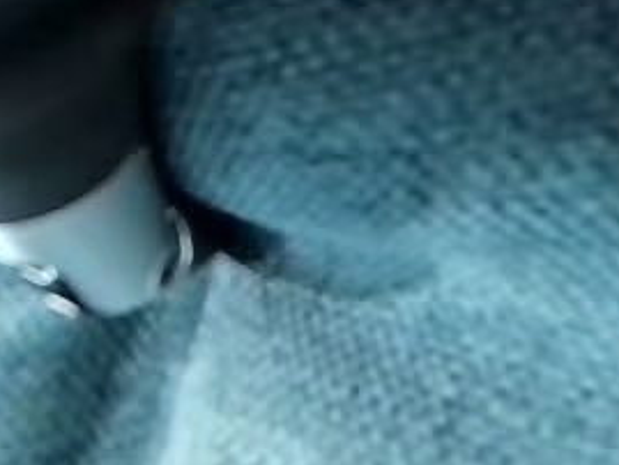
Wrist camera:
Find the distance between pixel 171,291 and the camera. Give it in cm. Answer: 9.2 cm.
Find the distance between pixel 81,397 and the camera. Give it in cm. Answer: 9.9 cm.
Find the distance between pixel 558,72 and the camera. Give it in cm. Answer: 6.3 cm.
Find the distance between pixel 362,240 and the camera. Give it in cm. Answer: 7.4 cm.
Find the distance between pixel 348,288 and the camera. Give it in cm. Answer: 8.2 cm.
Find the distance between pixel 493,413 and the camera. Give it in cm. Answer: 7.7 cm.
